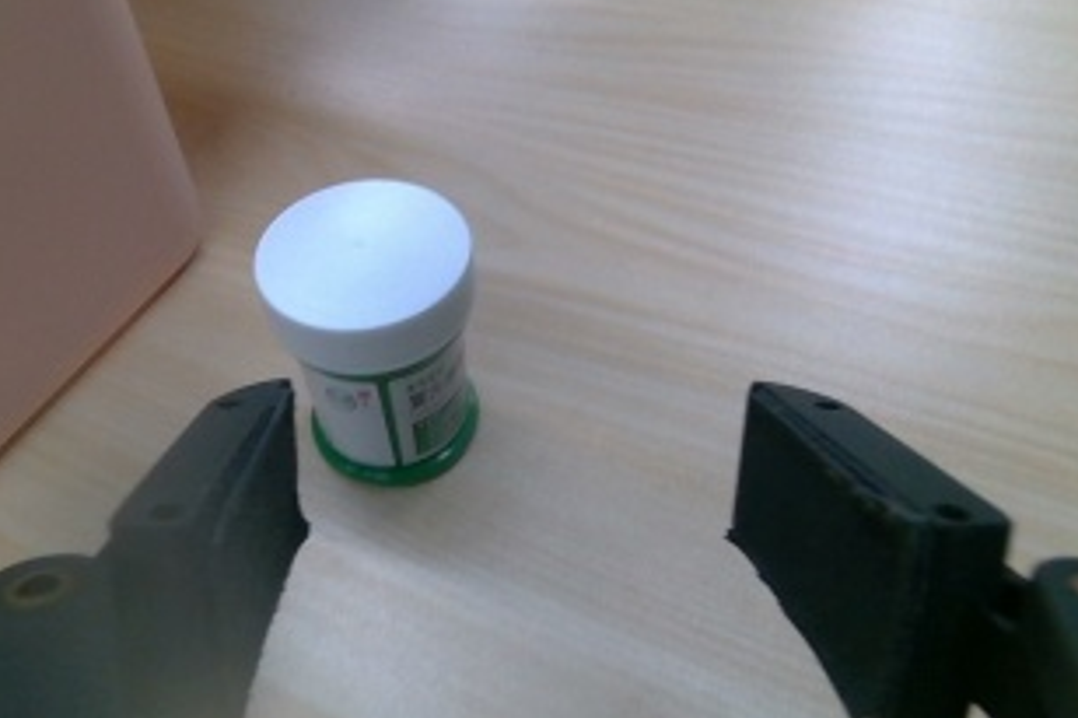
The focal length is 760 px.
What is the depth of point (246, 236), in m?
0.221
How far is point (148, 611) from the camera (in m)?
0.068
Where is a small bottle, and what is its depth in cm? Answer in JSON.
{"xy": [365, 246], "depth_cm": 13.7}
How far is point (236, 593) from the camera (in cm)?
7.6
